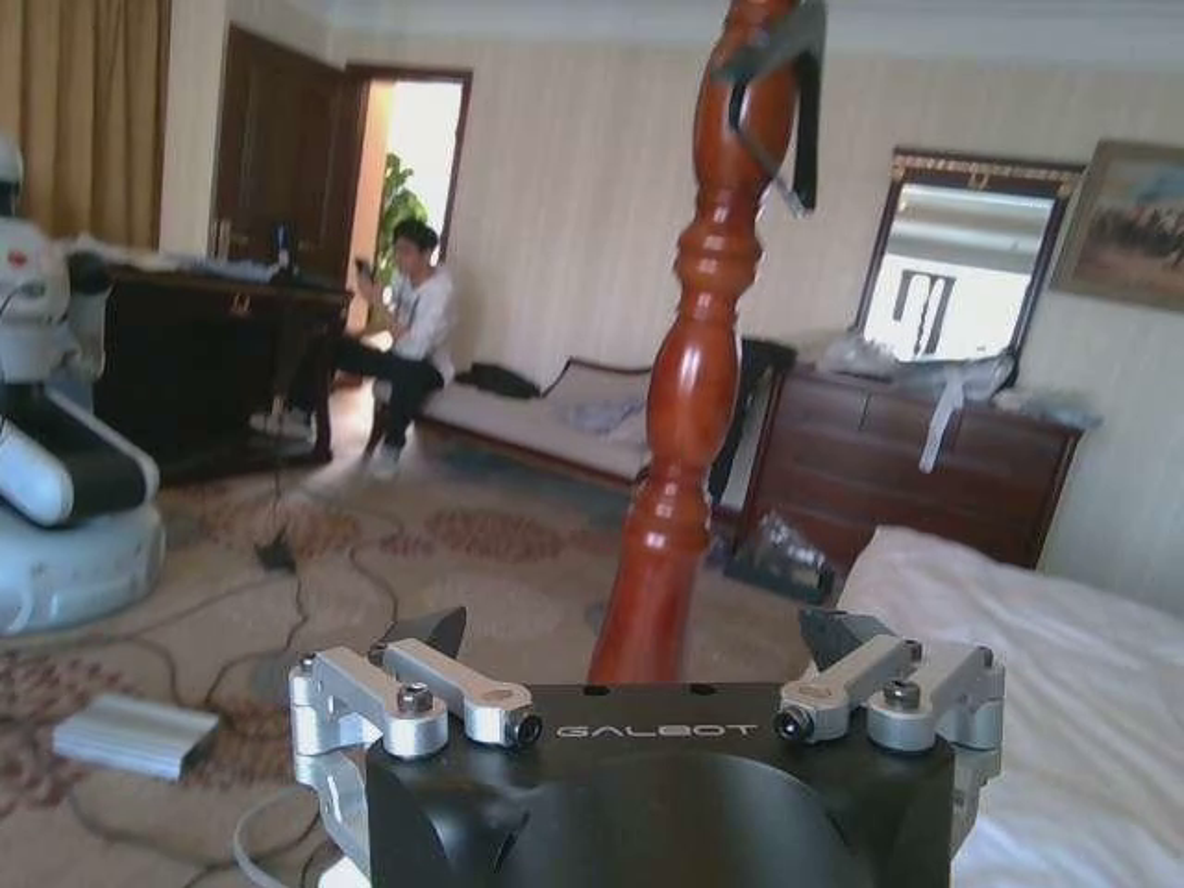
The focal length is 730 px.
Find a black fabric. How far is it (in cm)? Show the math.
Position in the image: (487, 378)
Endpoints: (468, 371), (541, 392)
Size in the image = √((541 - 468)² + (392 - 371)²) = 76 px
Physical size ≈ 42.1 cm
Distance from the camera = focal length · physical size / size in the image = 730 · 42.1 / 76 = 404.4 cm
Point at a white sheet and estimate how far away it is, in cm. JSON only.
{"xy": [1083, 813], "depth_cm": 70.6}
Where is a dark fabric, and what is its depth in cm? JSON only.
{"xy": [763, 356], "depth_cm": 289.8}
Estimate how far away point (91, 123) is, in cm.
396.0
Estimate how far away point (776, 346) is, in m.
3.025
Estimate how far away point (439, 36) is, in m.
4.154
